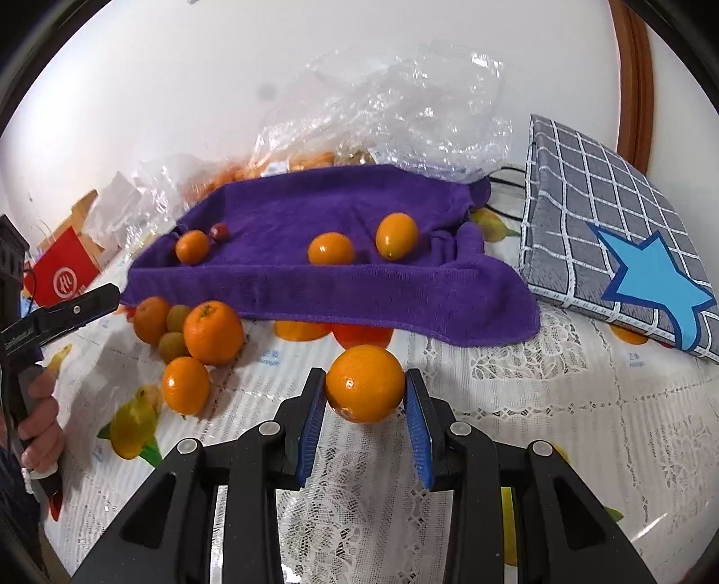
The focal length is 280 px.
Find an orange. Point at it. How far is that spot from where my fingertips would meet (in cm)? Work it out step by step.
Where the fingertips would meet: pixel (367, 382), depth: about 12.9 cm
Orange: pixel (365, 382), depth: about 10.4 cm
Forward = object depth - fingertip depth = 10.4 - 12.9 = -2.5 cm
Right of the fingertips: about -0.1 cm
Down from the fingertips: about -0.7 cm
Distance = sqrt(forward^2 + right^2 + down^2) = sqrt((-2.5)^2 + (-0.1)^2 + (-0.7)^2) = 2.6 cm
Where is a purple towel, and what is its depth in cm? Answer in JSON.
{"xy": [330, 206], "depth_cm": 29.9}
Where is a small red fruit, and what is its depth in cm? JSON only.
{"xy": [220, 231], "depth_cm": 27.1}
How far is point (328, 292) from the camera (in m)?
0.17
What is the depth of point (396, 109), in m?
0.30
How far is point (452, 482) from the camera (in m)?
0.07
